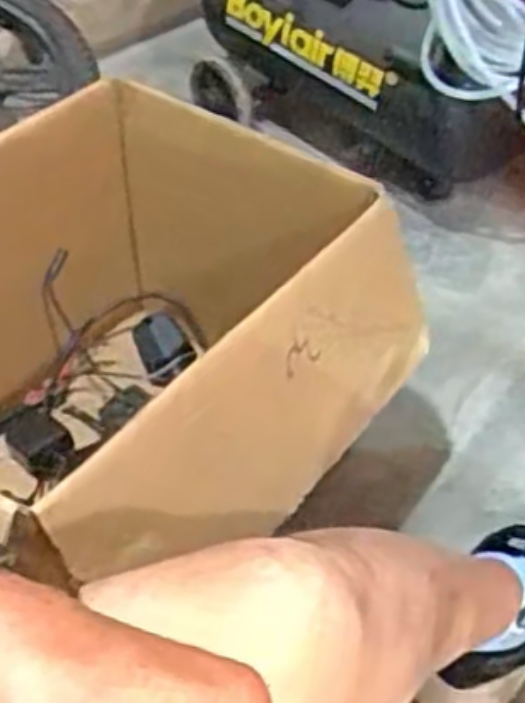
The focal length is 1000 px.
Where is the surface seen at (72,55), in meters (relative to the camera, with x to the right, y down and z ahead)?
(-0.266, -0.415, 1.403)

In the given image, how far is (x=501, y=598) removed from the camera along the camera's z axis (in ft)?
2.346

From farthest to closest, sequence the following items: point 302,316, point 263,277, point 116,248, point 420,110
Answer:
point 420,110 → point 116,248 → point 263,277 → point 302,316

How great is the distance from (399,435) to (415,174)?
0.436m

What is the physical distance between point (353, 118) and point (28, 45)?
1.584ft

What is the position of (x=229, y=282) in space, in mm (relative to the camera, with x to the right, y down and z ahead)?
(-32, -67, 972)

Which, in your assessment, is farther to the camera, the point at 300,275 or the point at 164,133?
the point at 164,133

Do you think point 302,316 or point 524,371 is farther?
point 524,371

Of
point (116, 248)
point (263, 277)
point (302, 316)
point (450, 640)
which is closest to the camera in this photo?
point (450, 640)

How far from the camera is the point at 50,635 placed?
281 millimetres

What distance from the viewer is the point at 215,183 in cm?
92.7

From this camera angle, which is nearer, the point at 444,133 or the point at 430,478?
the point at 430,478

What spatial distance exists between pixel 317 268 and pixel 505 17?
17.46 inches

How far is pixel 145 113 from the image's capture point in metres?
0.950

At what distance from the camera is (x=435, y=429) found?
1007 mm

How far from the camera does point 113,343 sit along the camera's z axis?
3.505 feet

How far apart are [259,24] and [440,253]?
375 mm

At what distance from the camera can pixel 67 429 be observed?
1.002 metres

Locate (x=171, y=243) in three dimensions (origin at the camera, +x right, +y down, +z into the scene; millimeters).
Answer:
(-91, -109, 1009)

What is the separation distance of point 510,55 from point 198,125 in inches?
14.76

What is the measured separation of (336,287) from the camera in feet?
2.503

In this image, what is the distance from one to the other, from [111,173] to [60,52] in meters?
0.466

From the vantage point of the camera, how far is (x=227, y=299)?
982 millimetres
